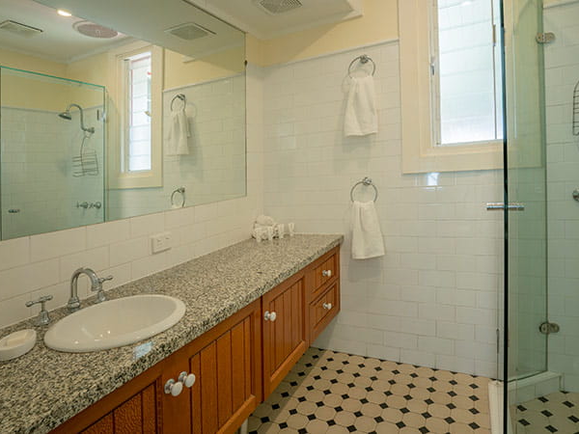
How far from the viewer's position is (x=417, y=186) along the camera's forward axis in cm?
222

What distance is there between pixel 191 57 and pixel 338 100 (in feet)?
3.31

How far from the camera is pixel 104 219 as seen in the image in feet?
5.00

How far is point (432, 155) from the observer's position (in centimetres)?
215

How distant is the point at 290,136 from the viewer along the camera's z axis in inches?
103

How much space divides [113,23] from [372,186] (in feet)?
5.53

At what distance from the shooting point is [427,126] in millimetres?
2172

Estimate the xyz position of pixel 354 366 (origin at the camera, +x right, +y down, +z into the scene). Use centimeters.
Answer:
(45, 103, 232)

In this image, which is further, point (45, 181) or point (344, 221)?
point (344, 221)

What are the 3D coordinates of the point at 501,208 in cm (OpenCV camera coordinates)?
(130, -5, 199)

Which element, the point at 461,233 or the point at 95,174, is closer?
the point at 95,174

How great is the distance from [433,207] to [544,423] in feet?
4.29

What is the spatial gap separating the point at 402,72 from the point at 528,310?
1.59m

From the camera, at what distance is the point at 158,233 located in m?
1.79

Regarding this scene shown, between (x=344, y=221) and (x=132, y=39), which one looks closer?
(x=132, y=39)

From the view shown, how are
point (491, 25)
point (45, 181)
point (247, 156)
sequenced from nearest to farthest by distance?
point (45, 181) < point (491, 25) < point (247, 156)

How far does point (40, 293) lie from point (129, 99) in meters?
0.88

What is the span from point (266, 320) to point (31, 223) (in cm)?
96

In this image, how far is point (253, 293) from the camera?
1.39 meters

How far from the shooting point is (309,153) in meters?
2.56

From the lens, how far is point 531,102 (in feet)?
4.65

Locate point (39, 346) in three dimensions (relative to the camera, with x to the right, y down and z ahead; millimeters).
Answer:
(-709, 371, 1041)

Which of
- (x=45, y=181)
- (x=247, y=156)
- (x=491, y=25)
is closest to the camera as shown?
(x=45, y=181)
